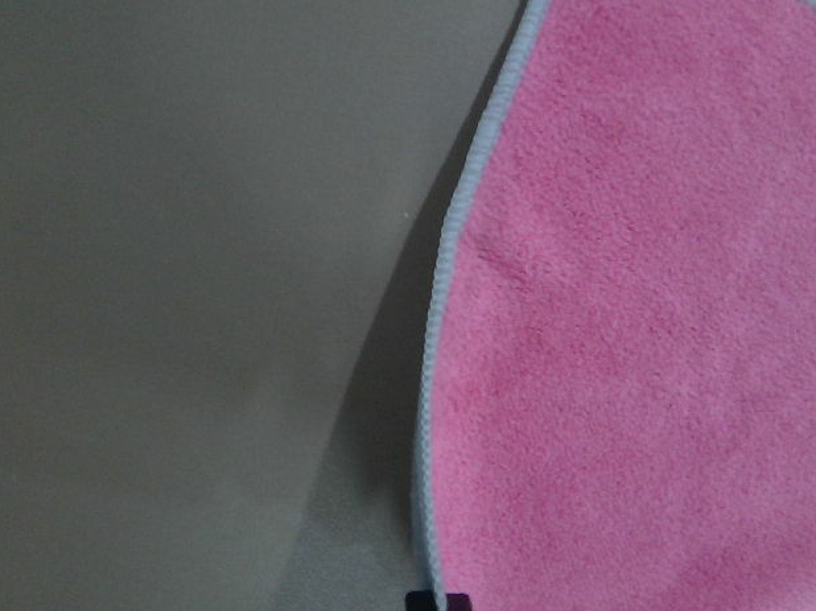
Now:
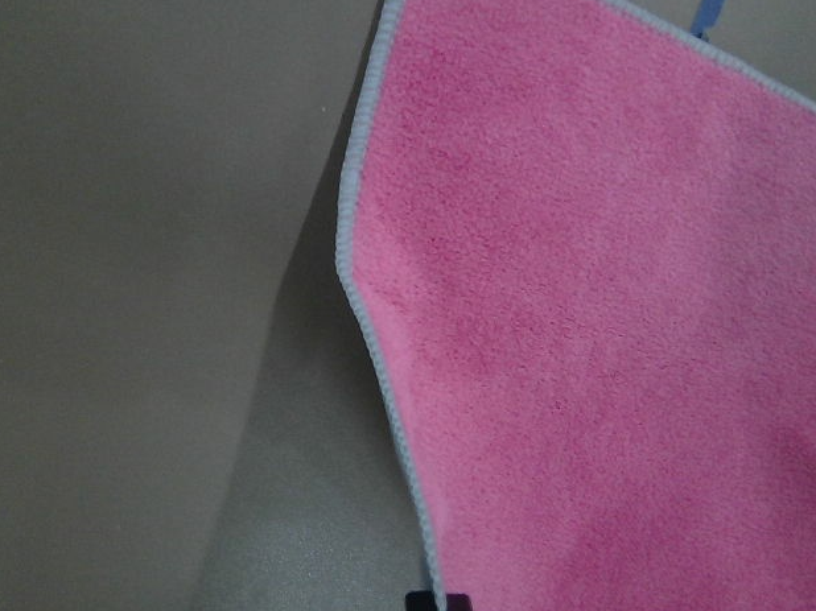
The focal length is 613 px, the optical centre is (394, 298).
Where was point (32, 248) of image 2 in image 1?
[64, 345]
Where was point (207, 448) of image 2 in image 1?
[233, 588]
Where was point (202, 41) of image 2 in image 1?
[281, 129]
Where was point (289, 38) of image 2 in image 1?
[376, 133]
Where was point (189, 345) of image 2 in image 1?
[226, 466]
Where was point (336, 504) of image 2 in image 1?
out of view
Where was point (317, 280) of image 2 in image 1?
[379, 401]
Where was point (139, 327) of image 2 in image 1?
[172, 443]
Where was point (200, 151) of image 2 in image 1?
[264, 248]
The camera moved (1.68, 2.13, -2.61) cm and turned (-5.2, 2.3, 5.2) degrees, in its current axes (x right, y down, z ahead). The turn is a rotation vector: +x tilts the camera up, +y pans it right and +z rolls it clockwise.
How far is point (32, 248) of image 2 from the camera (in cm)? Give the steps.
Match in image 1: (64, 345)
Lens distortion: small
Without the rotation = (64, 345) rotated by (5.2, -2.3, -5.2) degrees = (37, 321)
Parallax in y = 321 - 248 = 73 px
Pixels from centre = 321 - 298 = 23 px
Depth = (focal length × move down - pixels from centre × move ahead) / parallax = (613 × 2.13 - 23 × (-2.61)) / 73 = (1305.69 - (-60.03)) / 73 = 1365.72 / 73 = 18.7 cm
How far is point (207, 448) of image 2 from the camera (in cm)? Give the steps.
Match in image 1: (233, 588)
Lens distortion: small
Without the rotation = (233, 588) rotated by (5.2, -2.3, -5.2) degrees = (237, 539)
Parallax in y = 539 - 448 = 91 px
Pixels from centre = 539 - 298 = 241 px
Depth = (focal length × move down - pixels from centre × move ahead) / parallax = (613 × 2.13 - 241 × (-2.61)) / 91 = (1305.69 - (-629.01)) / 91 = 1934.7 / 91 = 21.3 cm
